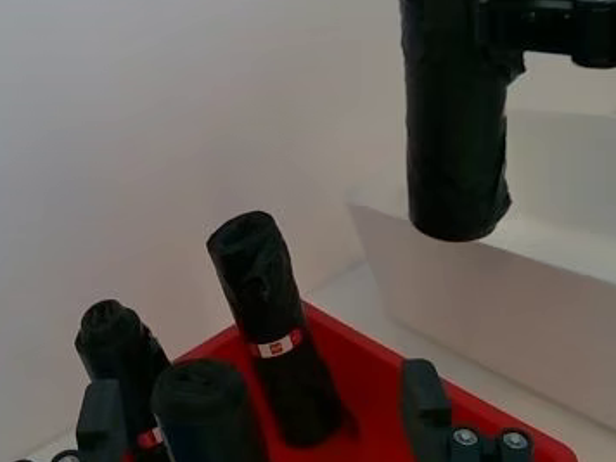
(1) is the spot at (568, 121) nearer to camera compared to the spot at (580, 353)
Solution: No.
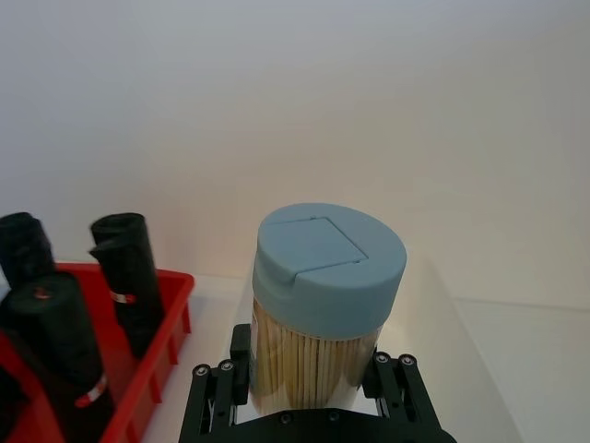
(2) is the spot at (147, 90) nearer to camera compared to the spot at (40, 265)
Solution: No.
